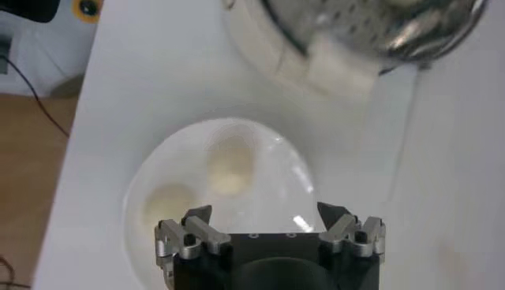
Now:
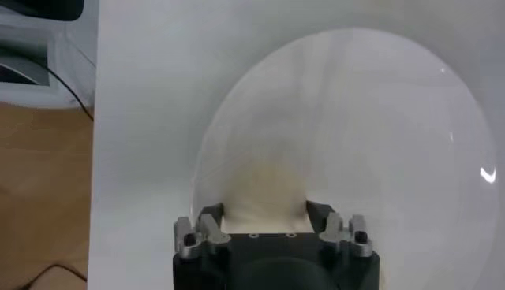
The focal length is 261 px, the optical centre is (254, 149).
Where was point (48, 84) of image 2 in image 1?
[6, 72]
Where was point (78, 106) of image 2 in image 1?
[30, 95]
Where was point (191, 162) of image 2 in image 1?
[128, 181]
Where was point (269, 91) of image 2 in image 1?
[184, 146]
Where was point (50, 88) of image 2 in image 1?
[7, 76]
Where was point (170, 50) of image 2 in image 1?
[126, 110]
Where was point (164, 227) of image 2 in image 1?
[102, 219]
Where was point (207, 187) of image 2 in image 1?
[135, 198]
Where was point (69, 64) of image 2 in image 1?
[32, 59]
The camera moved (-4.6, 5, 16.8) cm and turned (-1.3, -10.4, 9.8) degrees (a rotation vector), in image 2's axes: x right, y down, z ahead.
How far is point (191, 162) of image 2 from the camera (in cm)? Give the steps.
Same point in image 1: (128, 181)
Lens distortion: small
With the camera's turn undone = (128, 181) rotated by (1.3, 10.4, -9.8) degrees = (188, 189)
Shift in y = 189 - 162 = 27 px
Pixels from centre = 189 - 149 = 40 px
Depth = (focal length * move down - pixels from centre * move ahead) / shift = (261 * 5 - 40 * 16.8) / 27 = (1305 - 672) / 27 = 633 / 27 = 23.4 cm
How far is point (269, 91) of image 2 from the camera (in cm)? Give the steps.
Same point in image 1: (184, 146)
Lens distortion: small
With the camera's turn undone = (184, 146) rotated by (1.3, 10.4, -9.8) degrees = (233, 148)
Shift in y = 148 - 91 = 57 px
Pixels from centre = 148 - 149 = -1 px
Depth = (focal length * move down - pixels from centre * move ahead) / shift = (261 * 5 - (-1) * 16.8) / 57 = (1305 - (-16.8)) / 57 = 1321.8 / 57 = 23.2 cm
